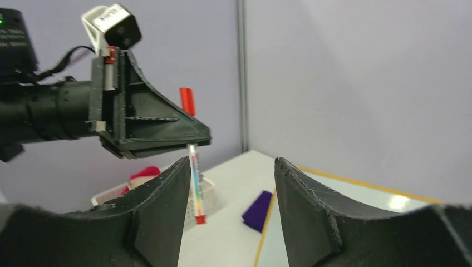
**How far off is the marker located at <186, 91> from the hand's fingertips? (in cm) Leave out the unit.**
12.8

